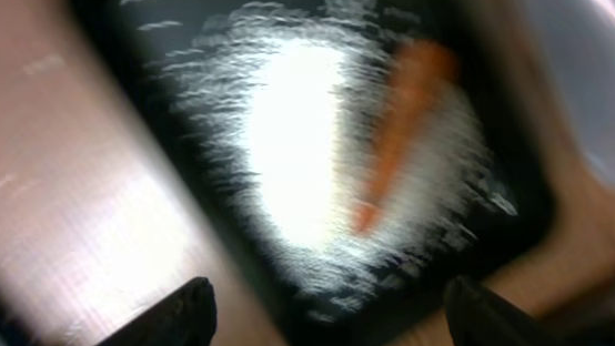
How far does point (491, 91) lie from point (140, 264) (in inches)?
10.29

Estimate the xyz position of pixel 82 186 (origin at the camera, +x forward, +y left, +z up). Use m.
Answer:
(0.232, 0.140, -0.009)

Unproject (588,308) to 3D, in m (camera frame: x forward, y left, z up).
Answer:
(0.272, -0.223, -0.108)

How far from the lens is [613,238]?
26.3 cm

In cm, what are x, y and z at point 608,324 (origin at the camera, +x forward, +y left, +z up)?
(27.6, -24.3, -12.2)

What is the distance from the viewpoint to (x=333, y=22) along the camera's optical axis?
221 mm

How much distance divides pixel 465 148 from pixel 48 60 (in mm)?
266

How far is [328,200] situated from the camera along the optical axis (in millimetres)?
240

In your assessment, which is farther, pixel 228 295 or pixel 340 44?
pixel 228 295

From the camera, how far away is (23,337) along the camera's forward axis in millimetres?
246

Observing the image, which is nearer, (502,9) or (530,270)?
(502,9)

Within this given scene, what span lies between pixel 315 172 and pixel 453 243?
11.3 centimetres

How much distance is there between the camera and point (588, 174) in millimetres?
252

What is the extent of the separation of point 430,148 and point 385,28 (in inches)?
3.28

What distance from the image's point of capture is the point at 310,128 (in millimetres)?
231

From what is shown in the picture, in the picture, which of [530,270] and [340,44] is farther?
[530,270]

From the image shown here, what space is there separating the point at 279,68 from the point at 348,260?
0.136 meters

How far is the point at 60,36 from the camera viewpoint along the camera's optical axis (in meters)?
0.215

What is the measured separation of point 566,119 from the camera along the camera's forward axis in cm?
24.1

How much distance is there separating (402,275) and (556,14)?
0.207m

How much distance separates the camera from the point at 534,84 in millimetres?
238
